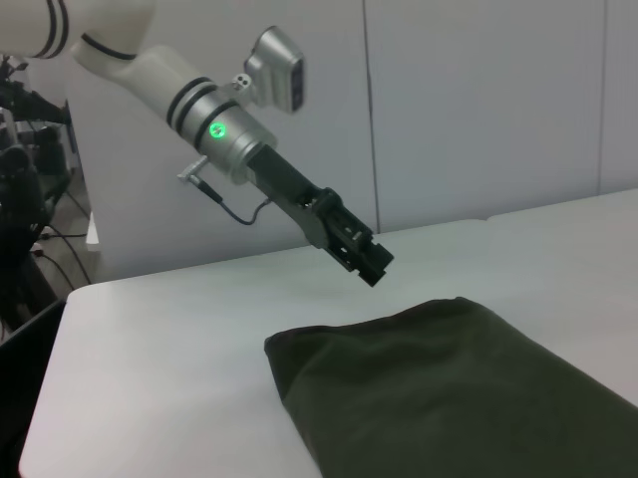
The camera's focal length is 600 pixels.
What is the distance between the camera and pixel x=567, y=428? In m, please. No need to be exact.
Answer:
Roughly 0.41 meters from the viewpoint.
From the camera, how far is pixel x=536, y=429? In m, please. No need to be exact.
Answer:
Around 0.41 meters.
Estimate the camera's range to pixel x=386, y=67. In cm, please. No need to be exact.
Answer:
The depth is 86 centimeters.
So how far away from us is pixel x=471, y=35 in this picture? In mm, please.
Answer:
874 millimeters, roughly.
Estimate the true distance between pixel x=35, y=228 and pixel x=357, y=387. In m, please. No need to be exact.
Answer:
It comes to 1.30 meters.
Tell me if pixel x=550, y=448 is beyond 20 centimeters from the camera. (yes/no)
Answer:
yes
